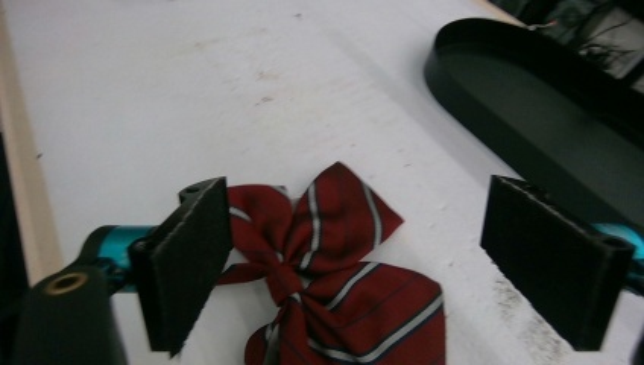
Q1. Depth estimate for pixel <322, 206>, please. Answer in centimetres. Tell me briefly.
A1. In camera coordinates, pixel <322, 206> has a depth of 21.1 centimetres.

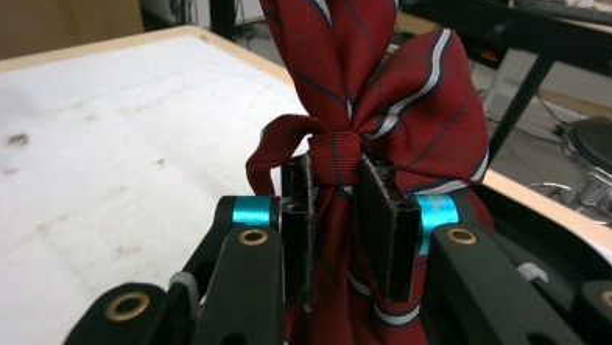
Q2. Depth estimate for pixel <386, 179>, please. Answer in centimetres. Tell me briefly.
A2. In camera coordinates, pixel <386, 179> has a depth of 8.8 centimetres.

